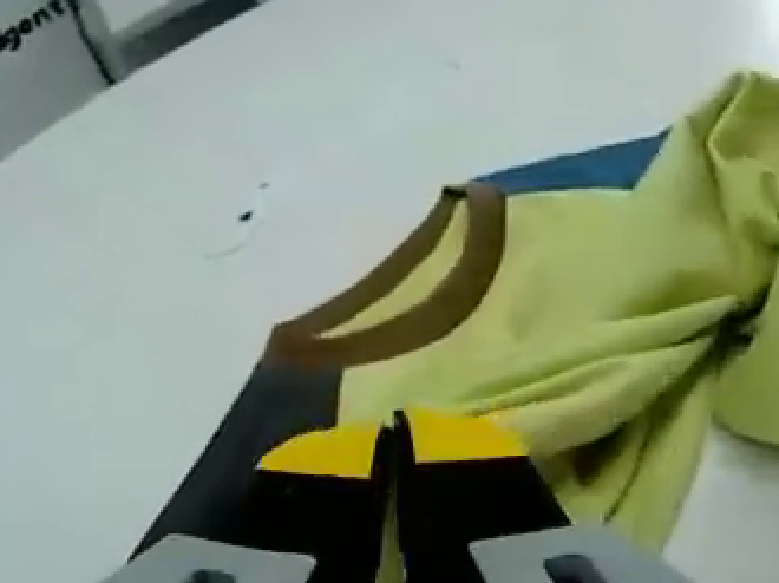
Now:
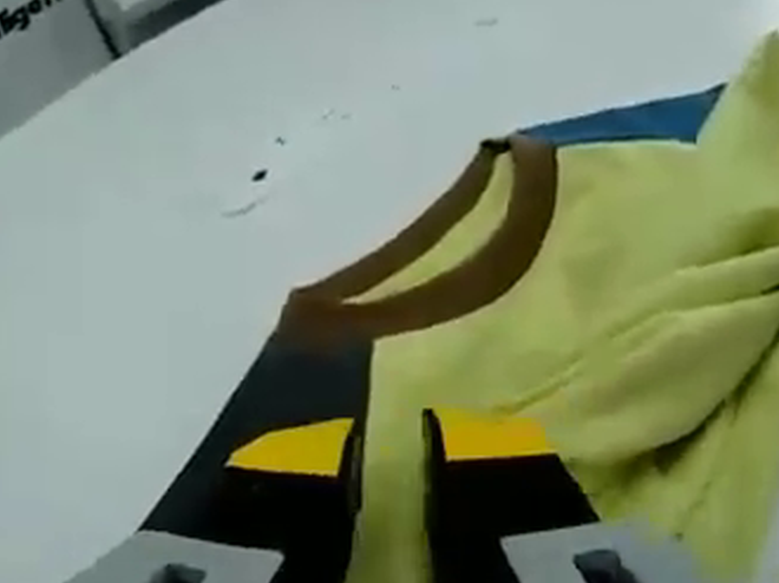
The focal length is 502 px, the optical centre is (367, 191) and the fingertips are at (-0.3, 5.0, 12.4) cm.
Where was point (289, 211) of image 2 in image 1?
[269, 251]
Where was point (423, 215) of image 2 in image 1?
[388, 258]
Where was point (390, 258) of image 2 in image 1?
[359, 297]
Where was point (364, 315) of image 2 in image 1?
[335, 348]
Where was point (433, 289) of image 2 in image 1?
[393, 326]
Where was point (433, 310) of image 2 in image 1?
[393, 344]
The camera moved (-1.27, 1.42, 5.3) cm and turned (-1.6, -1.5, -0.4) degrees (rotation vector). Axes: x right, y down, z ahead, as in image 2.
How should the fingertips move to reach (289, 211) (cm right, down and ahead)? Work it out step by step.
Match in image 1: (269, 251)
Lens distortion: too large to triangulate
Estimated depth ~ 26.0 cm
Right of the camera = (x - centre x) * depth / focal length = (289 - 367) * 26.0 / 502 = -4.0 cm
Down from the camera = (y - centre y) * depth / focal length = (211 - 191) * 26.0 / 502 = 1.0 cm
Offset = (right, down, depth) - fingertips = (-4.0, 1.0, 26.0) - (-0.3, 5.0, 12.4) = (-3.7, -4.0, 13.6) cm
Would closing now pinch that exact spot? no
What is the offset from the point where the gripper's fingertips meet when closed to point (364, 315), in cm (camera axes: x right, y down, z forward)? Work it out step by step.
Match in image 1: (335, 348)
Lens distortion: too large to triangulate
Estimated depth ~ 18.1 cm
Right of the camera = (x - centre x) * depth / focal length = (364 - 367) * 18.1 / 502 = -0.1 cm
Down from the camera = (y - centre y) * depth / focal length = (315 - 191) * 18.1 / 502 = 4.5 cm
Offset = (right, down, depth) - fingertips = (-0.1, 4.5, 18.1) - (-0.3, 5.0, 12.4) = (0.2, -0.5, 5.7) cm
Would closing now pinch that exact spot? no
